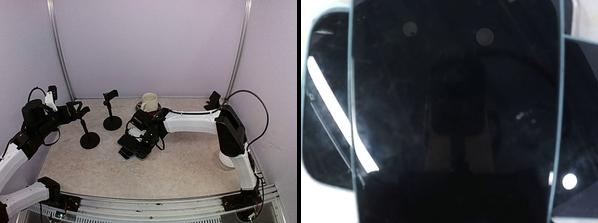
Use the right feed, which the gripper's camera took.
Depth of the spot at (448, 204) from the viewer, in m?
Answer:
0.078 m
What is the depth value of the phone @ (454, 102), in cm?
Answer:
7.8 cm
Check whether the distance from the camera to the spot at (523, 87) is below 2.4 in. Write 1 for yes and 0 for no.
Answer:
0
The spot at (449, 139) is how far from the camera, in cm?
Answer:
7.8 cm
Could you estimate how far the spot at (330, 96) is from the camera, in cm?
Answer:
8.1 cm
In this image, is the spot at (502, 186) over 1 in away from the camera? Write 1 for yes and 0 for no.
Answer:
1
